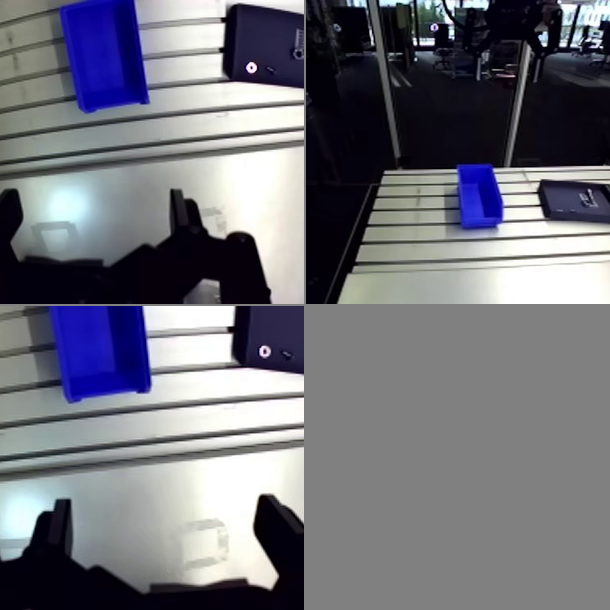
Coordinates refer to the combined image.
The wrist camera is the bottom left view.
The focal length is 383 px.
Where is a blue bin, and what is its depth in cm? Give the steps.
Position in the image: (95, 328)
Opposite edges: (53, 337), (144, 326)
Size in pixels = sqrt((144 - 53)**2 + (337 - 326)**2) = 92 px
Actual size ~ 10.2 cm
Distance = focal length * actual size / size in pixels = 383 * 10.2 / 92 = 42.5 cm
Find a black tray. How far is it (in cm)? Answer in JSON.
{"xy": [303, 327], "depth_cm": 45.9}
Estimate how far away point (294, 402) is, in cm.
51.2
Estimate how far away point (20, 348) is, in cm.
48.3
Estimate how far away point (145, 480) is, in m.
0.551
